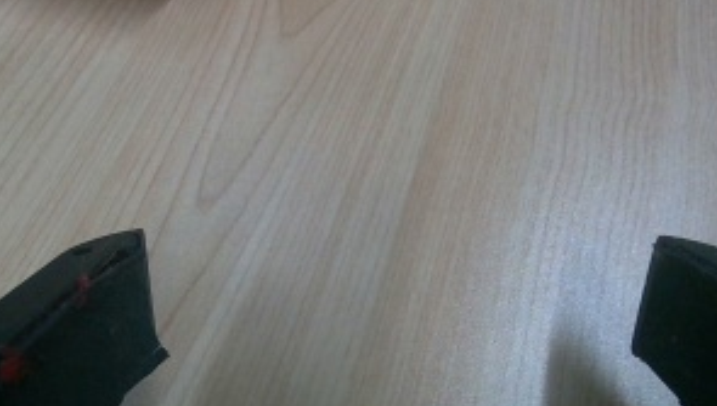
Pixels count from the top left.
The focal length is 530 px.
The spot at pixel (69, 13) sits 7 inches from the camera.
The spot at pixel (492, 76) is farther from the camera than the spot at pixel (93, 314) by 3 inches.
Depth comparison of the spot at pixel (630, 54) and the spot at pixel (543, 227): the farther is the spot at pixel (630, 54).
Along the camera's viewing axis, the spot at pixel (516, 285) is 5 inches out.
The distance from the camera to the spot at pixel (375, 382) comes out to 4 inches.
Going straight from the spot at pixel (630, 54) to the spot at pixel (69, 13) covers 7 inches.
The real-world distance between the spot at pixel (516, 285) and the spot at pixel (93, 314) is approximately 3 inches.
